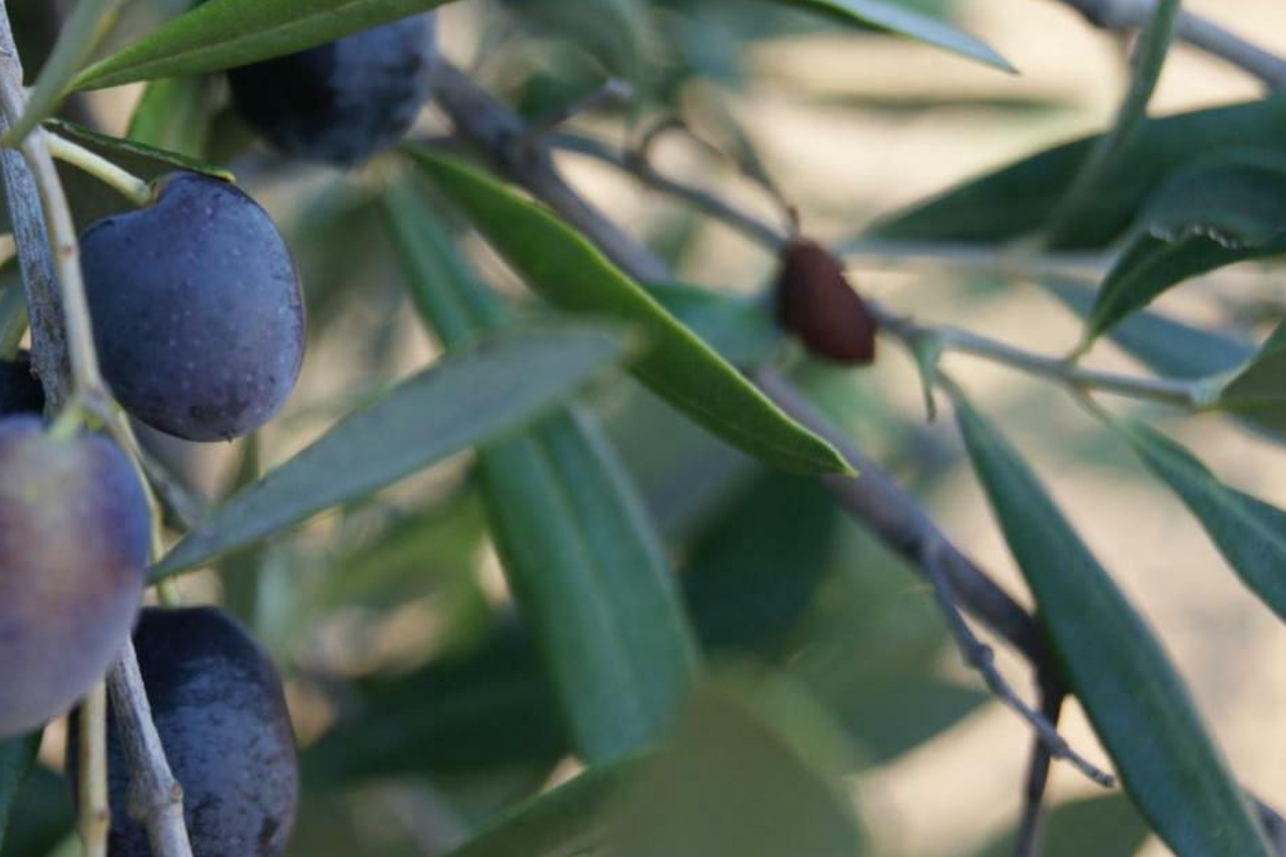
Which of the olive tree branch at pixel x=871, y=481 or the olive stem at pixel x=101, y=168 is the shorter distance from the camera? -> the olive stem
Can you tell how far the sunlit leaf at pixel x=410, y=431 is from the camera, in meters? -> about 0.153 meters
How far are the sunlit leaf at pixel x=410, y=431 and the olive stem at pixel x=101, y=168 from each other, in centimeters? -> about 3.5 centimeters
